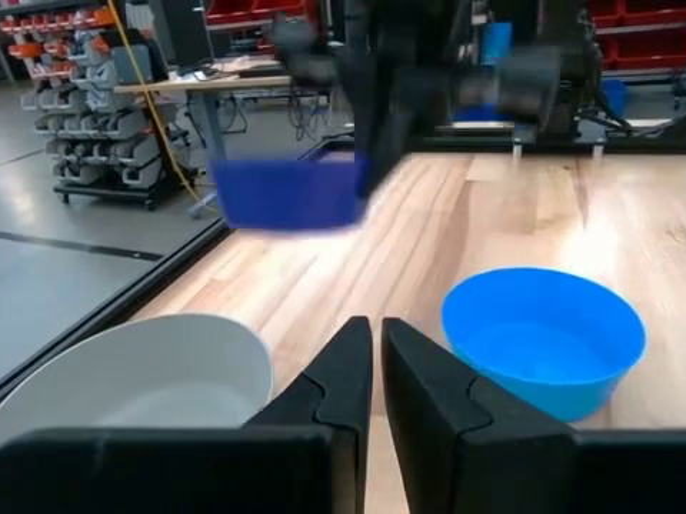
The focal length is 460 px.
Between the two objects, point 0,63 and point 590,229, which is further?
point 0,63

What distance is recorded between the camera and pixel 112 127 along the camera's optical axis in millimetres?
2915

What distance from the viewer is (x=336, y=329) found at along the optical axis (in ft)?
1.296

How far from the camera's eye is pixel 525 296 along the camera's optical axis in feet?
1.155

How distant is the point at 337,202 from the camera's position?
284 millimetres

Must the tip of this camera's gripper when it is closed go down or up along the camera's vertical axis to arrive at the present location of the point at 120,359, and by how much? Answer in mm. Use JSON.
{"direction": "down", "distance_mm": 49}

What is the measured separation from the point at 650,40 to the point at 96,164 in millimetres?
4229

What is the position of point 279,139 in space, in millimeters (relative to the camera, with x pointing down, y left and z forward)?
(-958, 520, 3763)

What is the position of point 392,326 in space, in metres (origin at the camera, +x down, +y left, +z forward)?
(0.015, -0.011, 0.101)

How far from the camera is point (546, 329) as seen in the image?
0.352 metres

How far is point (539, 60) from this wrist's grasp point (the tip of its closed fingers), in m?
0.207

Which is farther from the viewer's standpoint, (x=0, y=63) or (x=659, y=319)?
(x=0, y=63)

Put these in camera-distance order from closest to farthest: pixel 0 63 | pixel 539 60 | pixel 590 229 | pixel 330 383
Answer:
pixel 330 383
pixel 539 60
pixel 590 229
pixel 0 63

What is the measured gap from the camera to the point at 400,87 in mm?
273

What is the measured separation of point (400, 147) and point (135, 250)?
2.610 m

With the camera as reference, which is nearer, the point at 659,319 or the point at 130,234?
the point at 659,319

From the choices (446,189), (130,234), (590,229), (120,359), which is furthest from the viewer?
(130,234)

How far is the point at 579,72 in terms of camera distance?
0.624 metres

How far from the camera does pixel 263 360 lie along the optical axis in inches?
11.09

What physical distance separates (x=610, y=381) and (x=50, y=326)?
2296 millimetres

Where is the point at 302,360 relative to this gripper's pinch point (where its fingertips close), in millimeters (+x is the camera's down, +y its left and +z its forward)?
(62, 41, 255)

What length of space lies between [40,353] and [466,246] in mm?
410

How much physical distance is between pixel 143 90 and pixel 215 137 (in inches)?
24.15

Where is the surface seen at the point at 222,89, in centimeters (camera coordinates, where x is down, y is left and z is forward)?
(-87.2, 62.9, 239.5)

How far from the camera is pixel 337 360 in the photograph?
0.081 meters

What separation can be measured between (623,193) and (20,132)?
593.2cm

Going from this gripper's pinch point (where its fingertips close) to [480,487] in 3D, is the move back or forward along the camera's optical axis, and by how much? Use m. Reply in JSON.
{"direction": "back", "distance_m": 0.058}
